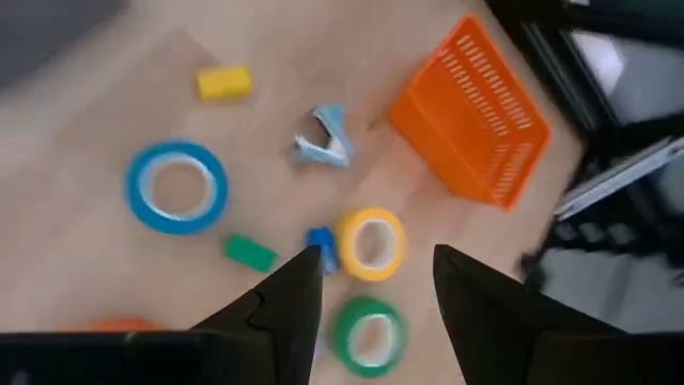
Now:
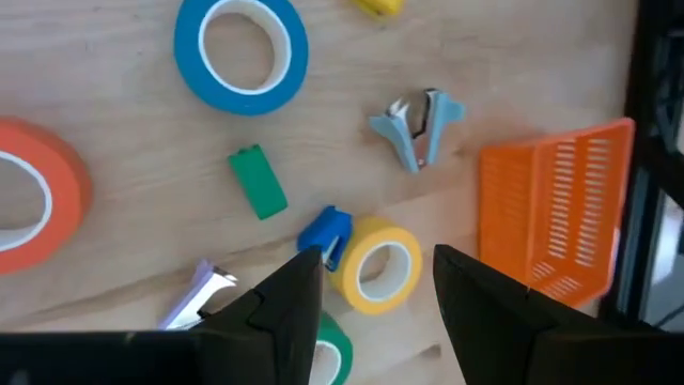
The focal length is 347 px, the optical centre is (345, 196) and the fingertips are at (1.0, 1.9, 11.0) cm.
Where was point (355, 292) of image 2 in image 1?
[365, 271]
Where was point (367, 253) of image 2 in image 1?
[353, 240]
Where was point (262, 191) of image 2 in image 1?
[256, 258]
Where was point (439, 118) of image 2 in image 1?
[334, 122]
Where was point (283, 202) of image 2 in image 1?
[273, 254]
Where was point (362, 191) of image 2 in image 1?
[325, 202]
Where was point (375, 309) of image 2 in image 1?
[389, 272]
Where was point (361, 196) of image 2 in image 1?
[326, 205]
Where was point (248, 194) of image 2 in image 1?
[251, 264]
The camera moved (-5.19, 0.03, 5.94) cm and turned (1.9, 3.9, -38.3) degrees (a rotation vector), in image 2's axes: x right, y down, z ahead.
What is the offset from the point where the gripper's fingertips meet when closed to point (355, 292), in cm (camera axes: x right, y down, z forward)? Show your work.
Same point in image 1: (365, 271)
Lens distortion: small
Corrected for the turn = (365, 271) rotated by (-1.9, -3.9, 38.3) degrees = (288, 271)
Disparity in x = 288 - 355 = -67 px
Pixels from centre = 288 - 345 = -57 px
Depth = (focal length * move right - pixels from centre * move ahead) / disparity = (347 * (-5.19) - (-57) * 5.94) / (-67) = (-1800.93 - (-338.58)) / (-67) = -1462.35 / (-67) = 21.8 cm
Right of the camera = (x - centre x) * depth / focal length = (355 - 345) * 21.8 / 347 = 0.6 cm
Down from the camera = (y - centre y) * depth / focal length = (292 - 196) * 21.8 / 347 = 6.0 cm
From the fingertips = (right, down, depth) - fingertips = (0.6, 6.0, 21.8) - (1.0, 1.9, 11.0) = (-0.4, 4.1, 10.8) cm
Would the fingertips close on that exact spot? no
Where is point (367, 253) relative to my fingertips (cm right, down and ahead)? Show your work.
Same point in image 1: (353, 240)
Lens distortion: small
Corrected for the turn = (353, 240) rotated by (-1.9, -3.9, 38.3) degrees = (298, 239)
Disparity in x = 298 - 367 = -69 px
Pixels from centre = 298 - 345 = -47 px
Depth = (focal length * move right - pixels from centre * move ahead) / disparity = (347 * (-5.19) - (-47) * 5.94) / (-69) = (-1800.93 - (-279.18)) / (-69) = -1521.75 / (-69) = 22.1 cm
Right of the camera = (x - centre x) * depth / focal length = (367 - 345) * 22.1 / 347 = 1.4 cm
Down from the camera = (y - centre y) * depth / focal length = (253 - 196) * 22.1 / 347 = 3.6 cm
From the fingertips = (right, down, depth) - fingertips = (1.4, 3.6, 22.1) - (1.0, 1.9, 11.0) = (0.4, 1.7, 11.1) cm
Would the fingertips close on that exact spot? no
